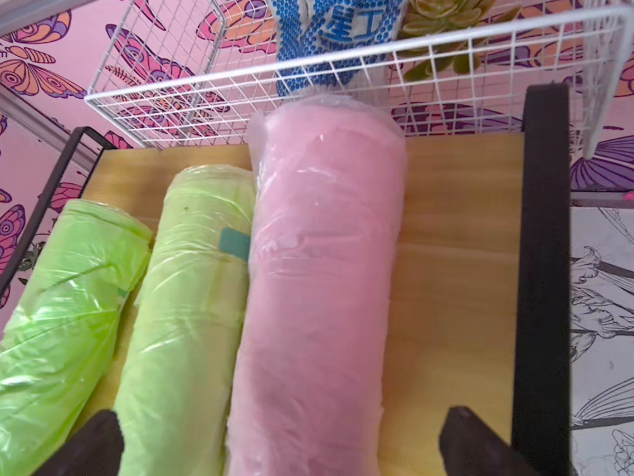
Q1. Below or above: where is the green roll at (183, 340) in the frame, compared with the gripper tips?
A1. above

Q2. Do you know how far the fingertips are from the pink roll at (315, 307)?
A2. 35 millimeters

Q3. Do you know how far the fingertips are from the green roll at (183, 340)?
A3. 50 millimeters

